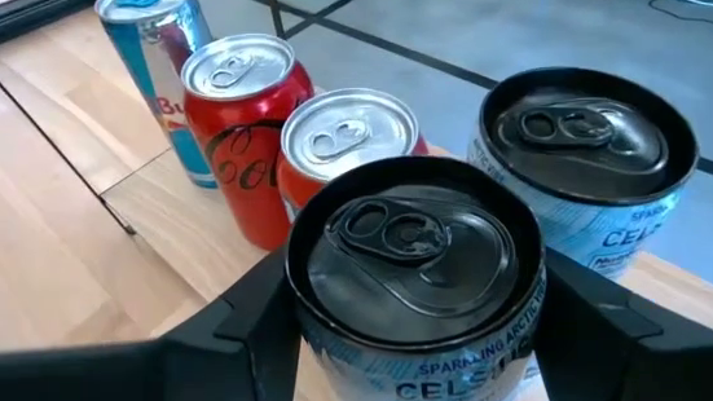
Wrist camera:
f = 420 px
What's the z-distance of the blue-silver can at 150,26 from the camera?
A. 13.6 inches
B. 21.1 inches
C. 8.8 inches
C
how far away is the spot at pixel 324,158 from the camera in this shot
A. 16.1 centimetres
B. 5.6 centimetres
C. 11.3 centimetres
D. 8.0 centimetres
A
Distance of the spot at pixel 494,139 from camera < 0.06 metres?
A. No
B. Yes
A
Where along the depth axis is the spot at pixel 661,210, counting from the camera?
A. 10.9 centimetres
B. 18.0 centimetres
A
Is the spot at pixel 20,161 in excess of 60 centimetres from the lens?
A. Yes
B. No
B
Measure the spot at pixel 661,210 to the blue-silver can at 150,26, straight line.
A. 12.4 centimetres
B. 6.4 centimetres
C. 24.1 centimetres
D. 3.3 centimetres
C
